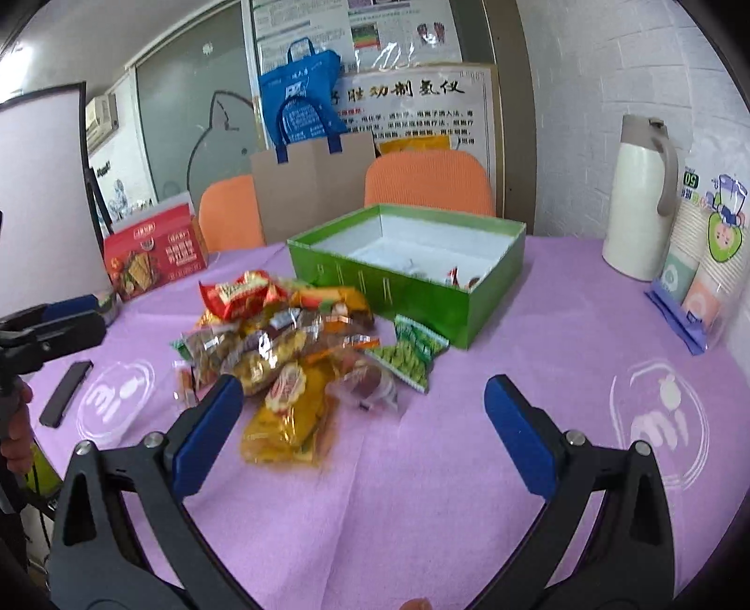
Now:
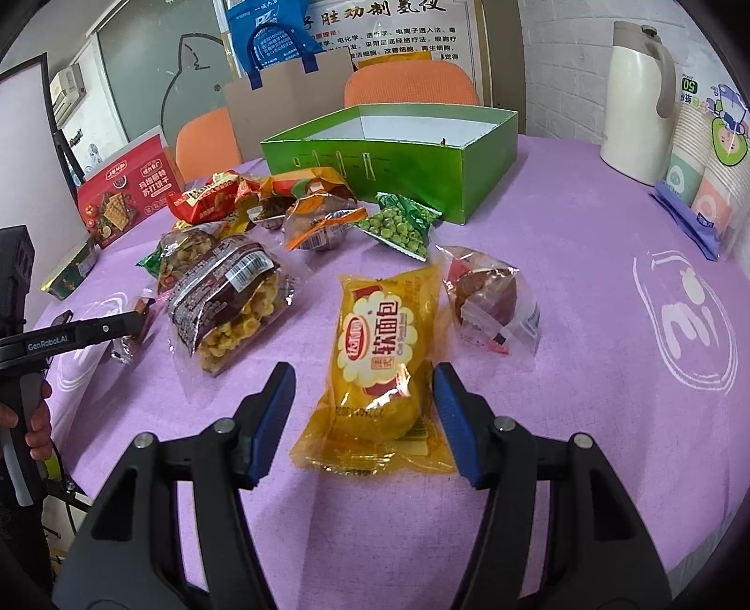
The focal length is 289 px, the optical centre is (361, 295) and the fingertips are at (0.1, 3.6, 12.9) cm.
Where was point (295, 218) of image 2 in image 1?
[320, 337]
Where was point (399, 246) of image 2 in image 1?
[405, 375]
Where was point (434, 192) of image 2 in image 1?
[443, 319]
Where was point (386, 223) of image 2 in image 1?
[397, 354]
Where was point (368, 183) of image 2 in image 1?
[385, 305]
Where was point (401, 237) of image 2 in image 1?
[407, 367]
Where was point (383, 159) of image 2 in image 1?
[400, 288]
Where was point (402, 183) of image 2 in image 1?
[415, 309]
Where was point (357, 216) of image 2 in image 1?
[373, 343]
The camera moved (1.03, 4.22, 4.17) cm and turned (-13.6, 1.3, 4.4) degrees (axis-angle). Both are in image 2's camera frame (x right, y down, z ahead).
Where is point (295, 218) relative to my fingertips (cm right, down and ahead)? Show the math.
In image 1: (320, 337)
Lens distortion: too large to triangulate
Estimated depth ≈ 21.5 cm
Right of the camera ≈ -5.2 cm
Down from the camera ≈ -6.0 cm
Offset = (right, down, depth) - fingertips = (-5.2, -6.0, 21.5) - (0.1, 3.6, 12.9) = (-5.3, -9.6, 8.6) cm
Between the fingers? no
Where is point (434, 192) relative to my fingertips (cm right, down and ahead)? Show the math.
In image 1: (443, 319)
Lens distortion: too large to triangulate
Estimated depth ≈ 22.6 cm
Right of the camera ≈ 6.1 cm
Down from the camera ≈ -8.6 cm
Offset = (right, down, depth) - fingertips = (6.1, -8.6, 22.6) - (0.1, 3.6, 12.9) = (6.0, -12.2, 9.7) cm
Between the fingers? no
